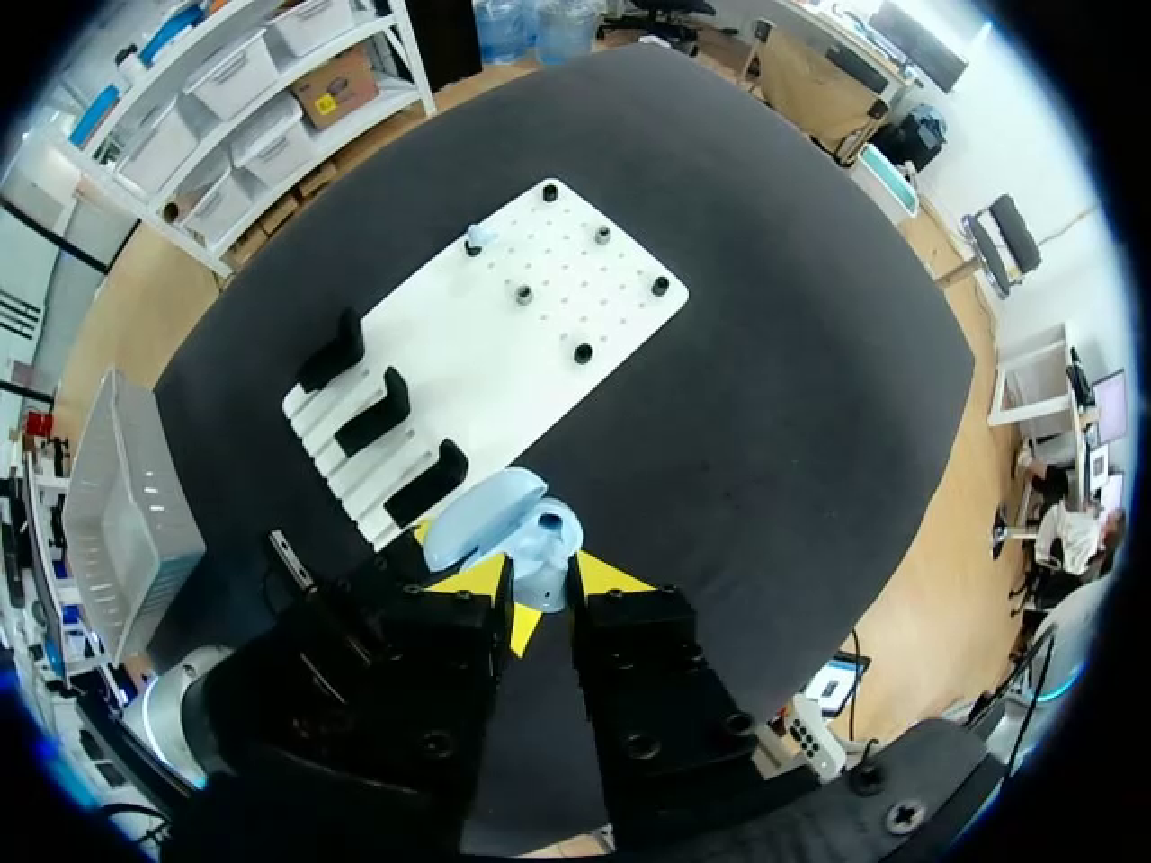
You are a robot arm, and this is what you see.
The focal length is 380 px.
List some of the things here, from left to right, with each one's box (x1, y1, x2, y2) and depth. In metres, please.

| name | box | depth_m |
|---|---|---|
| brown cardboard box | [259, 192, 299, 236] | 1.102 |
| white pegboard | [282, 180, 689, 548] | 0.258 |
| brown cardboard box | [297, 160, 338, 198] | 1.123 |

